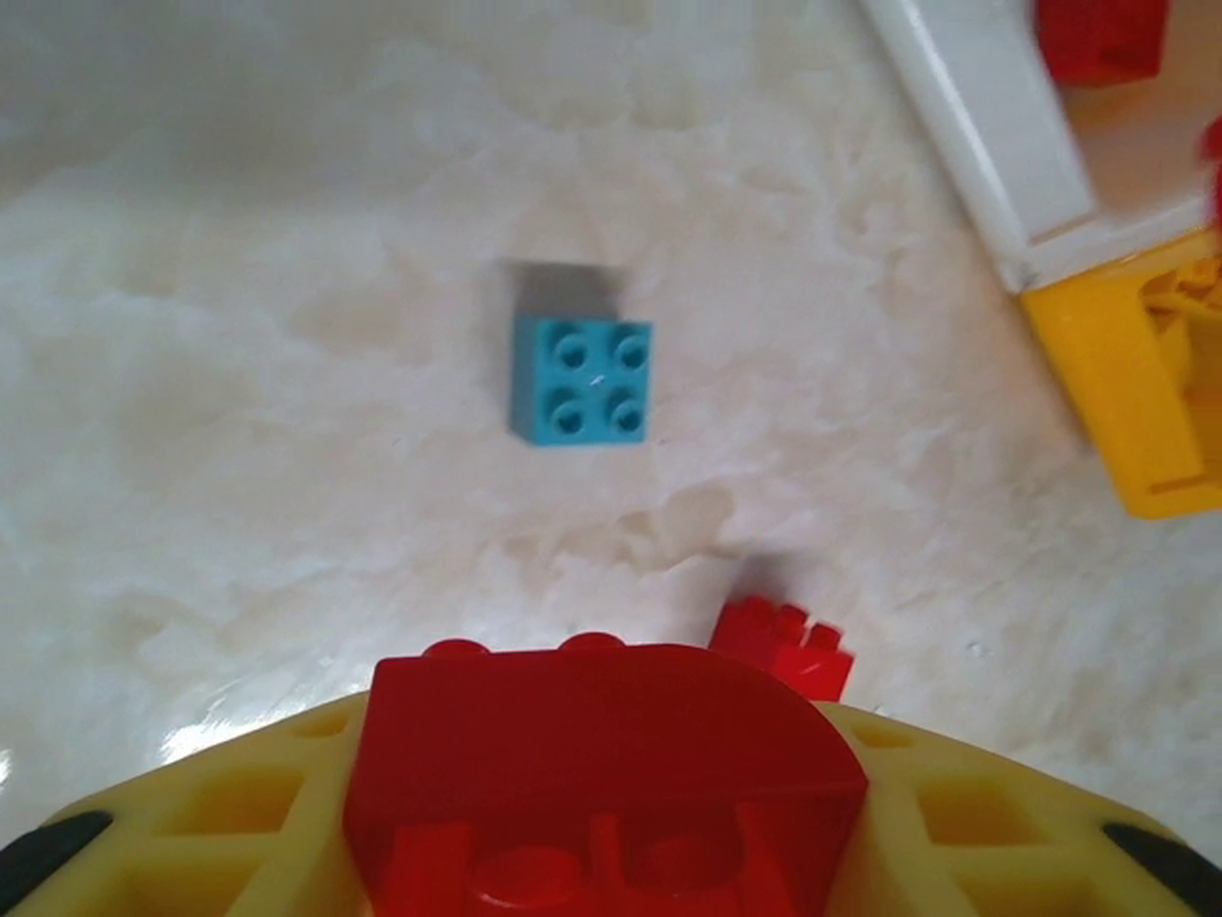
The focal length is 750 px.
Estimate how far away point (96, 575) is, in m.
0.170
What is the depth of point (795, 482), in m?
0.248
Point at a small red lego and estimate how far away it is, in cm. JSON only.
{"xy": [783, 646], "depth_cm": 22.0}
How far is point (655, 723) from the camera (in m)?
0.069
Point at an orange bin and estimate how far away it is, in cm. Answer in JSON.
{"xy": [1146, 383], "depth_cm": 24.9}
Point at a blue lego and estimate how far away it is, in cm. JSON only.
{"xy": [581, 379], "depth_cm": 18.7}
